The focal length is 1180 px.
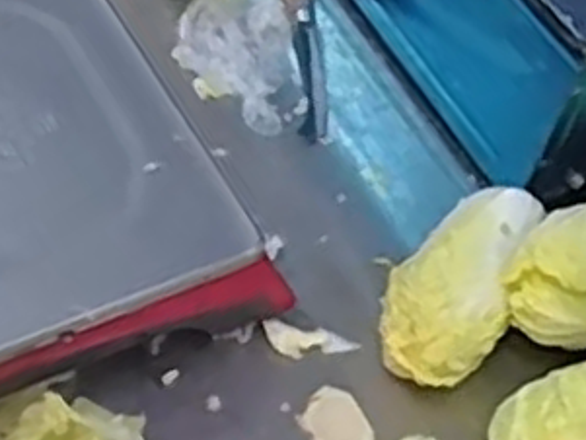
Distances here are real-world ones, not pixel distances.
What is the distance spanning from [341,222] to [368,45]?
0.178 m

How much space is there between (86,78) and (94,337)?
17.2 cm

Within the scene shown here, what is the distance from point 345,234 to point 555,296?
0.157 metres

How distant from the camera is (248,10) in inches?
35.63

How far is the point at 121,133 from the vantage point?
0.694m

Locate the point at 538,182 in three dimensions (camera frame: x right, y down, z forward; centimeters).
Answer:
(15.5, -2.6, 79.5)

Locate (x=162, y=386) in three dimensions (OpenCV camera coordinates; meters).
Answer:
(-0.079, 0.100, 0.715)

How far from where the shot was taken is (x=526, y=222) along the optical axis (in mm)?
753

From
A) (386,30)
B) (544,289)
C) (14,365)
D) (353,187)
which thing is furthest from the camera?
(386,30)

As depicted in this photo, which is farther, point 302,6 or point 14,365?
point 302,6

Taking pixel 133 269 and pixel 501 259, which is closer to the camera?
pixel 133 269

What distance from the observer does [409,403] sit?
0.728 metres

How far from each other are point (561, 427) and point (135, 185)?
268 mm

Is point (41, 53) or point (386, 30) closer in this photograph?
point (41, 53)

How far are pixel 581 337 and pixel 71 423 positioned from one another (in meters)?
0.298

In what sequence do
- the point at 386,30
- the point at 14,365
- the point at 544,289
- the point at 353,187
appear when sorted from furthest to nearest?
the point at 386,30
the point at 353,187
the point at 544,289
the point at 14,365

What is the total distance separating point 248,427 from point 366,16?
0.363 metres

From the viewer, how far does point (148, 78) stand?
720mm

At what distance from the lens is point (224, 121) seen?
0.852 meters

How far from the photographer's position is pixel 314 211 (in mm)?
815

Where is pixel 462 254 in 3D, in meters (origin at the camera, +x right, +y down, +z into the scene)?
(0.098, 0.019, 0.724)

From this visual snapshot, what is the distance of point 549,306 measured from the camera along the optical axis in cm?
70.1

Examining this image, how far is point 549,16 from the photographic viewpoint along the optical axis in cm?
71.3
